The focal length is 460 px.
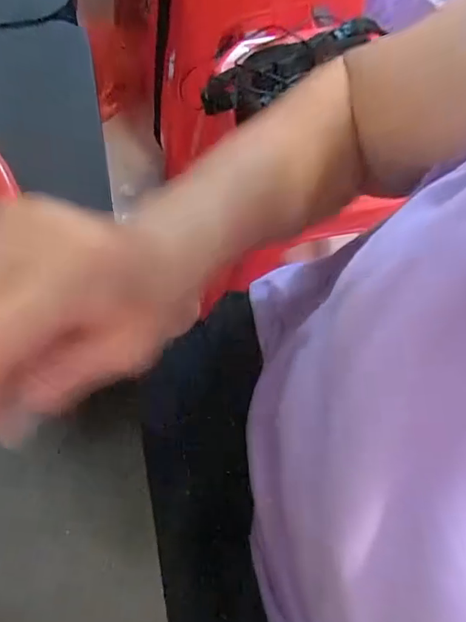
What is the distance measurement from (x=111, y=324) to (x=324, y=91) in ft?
0.822

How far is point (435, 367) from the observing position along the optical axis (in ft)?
0.673

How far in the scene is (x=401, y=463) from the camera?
21.2cm

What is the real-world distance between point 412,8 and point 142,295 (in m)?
1.473

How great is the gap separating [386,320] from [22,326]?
15.3 centimetres

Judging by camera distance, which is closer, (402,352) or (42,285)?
(42,285)

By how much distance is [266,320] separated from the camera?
40.8 centimetres

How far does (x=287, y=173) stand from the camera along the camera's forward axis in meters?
0.313

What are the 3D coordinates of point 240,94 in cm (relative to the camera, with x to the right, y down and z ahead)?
(0.0, -27.6, 61.8)

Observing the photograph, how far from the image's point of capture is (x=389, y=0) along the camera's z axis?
1.275 metres

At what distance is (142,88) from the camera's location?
3.370 feet

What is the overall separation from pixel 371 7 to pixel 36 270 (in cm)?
140.1

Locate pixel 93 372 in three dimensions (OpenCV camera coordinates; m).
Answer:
(-0.055, 0.024, 0.170)

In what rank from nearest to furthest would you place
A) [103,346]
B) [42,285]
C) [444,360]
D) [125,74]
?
1. [42,285]
2. [103,346]
3. [444,360]
4. [125,74]

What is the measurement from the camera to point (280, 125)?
32.3 centimetres

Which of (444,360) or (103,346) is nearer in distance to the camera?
(103,346)

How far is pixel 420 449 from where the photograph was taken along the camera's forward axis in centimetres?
20.8

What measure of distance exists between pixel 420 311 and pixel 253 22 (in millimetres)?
871

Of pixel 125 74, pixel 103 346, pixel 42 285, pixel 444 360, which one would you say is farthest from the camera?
pixel 125 74

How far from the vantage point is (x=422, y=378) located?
8.21 inches

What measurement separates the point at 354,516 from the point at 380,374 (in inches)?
2.68

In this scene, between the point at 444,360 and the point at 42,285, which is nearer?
the point at 42,285

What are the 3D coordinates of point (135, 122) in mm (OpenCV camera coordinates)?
(-253, -455, 1121)
